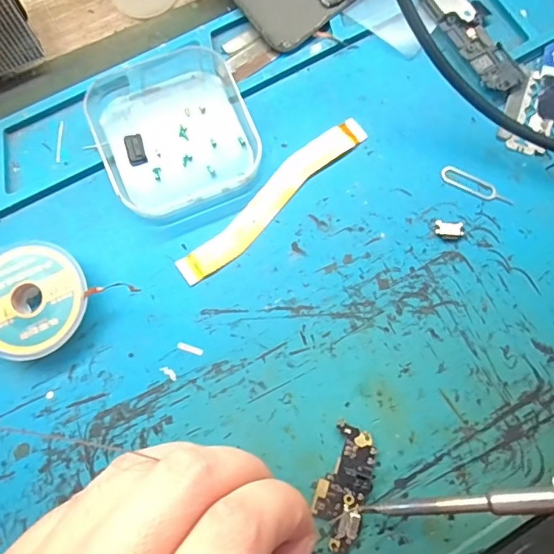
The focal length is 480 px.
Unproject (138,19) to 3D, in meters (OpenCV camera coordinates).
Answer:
(-0.068, -0.127, 0.236)

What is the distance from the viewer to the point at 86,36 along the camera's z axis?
23.3cm

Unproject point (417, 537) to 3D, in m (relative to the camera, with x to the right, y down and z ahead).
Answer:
(0.052, 0.096, 0.177)

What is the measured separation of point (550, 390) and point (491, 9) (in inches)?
7.04

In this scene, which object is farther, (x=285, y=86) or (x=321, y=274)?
(x=285, y=86)

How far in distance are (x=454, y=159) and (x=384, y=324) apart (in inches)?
3.22

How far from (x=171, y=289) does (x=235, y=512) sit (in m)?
0.10

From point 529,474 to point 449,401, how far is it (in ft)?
0.13

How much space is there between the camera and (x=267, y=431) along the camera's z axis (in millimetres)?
186

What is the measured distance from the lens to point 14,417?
0.19 m

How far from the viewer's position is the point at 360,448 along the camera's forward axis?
0.596 feet

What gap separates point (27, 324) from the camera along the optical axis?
183mm

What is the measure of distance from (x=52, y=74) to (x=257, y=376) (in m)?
0.17

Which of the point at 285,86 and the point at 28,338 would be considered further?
the point at 285,86

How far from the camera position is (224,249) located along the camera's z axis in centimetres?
20.0

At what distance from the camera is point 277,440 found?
18.5 centimetres

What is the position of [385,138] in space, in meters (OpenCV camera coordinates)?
(0.049, -0.062, 0.216)

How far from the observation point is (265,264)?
20.2 cm

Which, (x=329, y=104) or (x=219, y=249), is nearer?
(x=219, y=249)

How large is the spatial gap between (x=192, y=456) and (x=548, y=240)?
17.0 cm

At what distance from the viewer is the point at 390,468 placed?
18.3cm
